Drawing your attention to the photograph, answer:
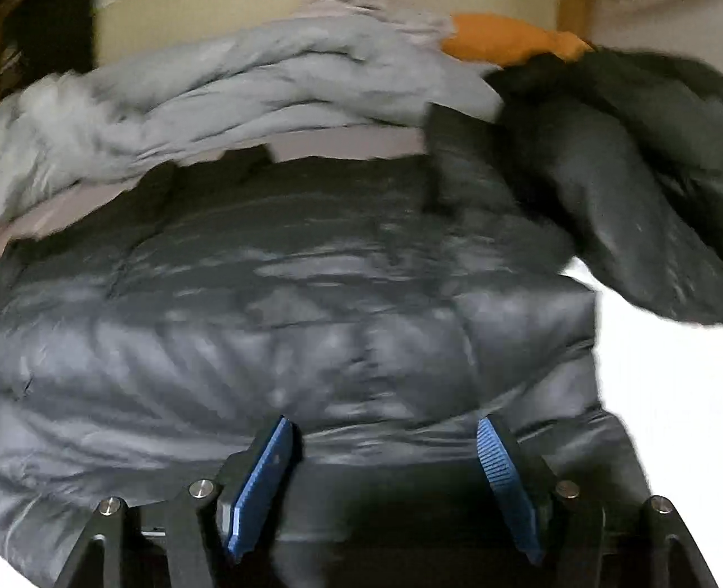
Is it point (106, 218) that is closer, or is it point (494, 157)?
point (494, 157)

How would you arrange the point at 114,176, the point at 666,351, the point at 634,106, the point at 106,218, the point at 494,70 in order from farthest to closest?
1. the point at 494,70
2. the point at 114,176
3. the point at 106,218
4. the point at 634,106
5. the point at 666,351

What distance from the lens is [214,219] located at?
0.883 ft

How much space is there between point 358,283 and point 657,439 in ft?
0.590

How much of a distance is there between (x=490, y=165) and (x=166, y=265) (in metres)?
0.245

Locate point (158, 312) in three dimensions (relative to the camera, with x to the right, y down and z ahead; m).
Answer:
(-0.115, 0.008, 0.170)

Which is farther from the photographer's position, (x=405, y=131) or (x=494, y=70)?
(x=494, y=70)

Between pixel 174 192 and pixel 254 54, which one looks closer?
pixel 174 192

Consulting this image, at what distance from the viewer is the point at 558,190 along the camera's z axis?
0.715 feet

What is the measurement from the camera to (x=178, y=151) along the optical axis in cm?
51.0

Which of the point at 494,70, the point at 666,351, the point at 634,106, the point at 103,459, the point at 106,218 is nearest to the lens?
the point at 103,459

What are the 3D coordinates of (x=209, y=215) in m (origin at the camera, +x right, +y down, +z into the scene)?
(-0.135, -0.072, 0.279)

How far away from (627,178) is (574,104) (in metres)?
0.088

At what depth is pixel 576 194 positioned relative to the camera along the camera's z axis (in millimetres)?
206

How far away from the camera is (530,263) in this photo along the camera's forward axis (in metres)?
0.180

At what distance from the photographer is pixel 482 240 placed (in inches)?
7.28

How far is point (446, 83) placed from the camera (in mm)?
556

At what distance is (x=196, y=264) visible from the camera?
0.712ft

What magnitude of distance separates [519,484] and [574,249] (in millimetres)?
206

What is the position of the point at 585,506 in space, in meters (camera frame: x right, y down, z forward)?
(0.052, 0.049, 0.056)

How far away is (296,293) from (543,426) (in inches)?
5.37

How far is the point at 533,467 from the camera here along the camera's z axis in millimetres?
76

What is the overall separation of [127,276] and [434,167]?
243 mm
